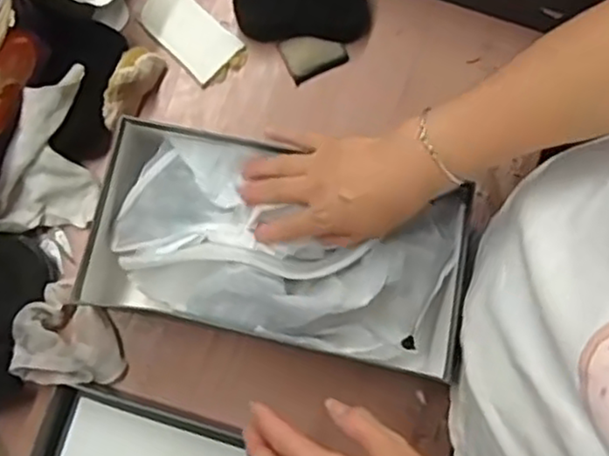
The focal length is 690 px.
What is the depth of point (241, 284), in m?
0.525
